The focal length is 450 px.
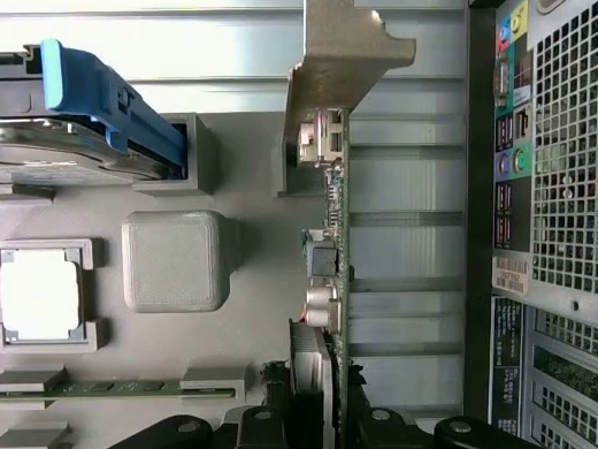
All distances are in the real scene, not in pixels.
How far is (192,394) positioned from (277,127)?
0.514 ft

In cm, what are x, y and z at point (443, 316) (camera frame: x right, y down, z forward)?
(8.7, 5.5, 27.2)

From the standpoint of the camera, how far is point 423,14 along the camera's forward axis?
269mm

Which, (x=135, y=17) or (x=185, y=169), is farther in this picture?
(x=135, y=17)

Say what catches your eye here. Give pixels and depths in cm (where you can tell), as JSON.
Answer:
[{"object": "gpu", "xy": [331, 256]}, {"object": "tray", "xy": [254, 267], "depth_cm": 26.5}]

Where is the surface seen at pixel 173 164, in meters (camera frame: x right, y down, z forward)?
(-0.060, -0.029, 0.217)

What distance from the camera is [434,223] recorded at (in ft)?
0.889

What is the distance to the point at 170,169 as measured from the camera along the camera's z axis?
22.3cm

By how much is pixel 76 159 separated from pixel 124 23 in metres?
0.153

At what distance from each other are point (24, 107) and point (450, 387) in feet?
0.855

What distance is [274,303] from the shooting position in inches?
10.46

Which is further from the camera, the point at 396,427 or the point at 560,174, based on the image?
the point at 560,174

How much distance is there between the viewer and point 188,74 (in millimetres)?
269

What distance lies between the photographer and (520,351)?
10.13 inches

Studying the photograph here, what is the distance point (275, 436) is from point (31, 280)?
0.209 meters

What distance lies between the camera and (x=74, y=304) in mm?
246

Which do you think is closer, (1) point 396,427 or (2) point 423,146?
(1) point 396,427

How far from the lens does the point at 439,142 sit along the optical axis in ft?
0.888
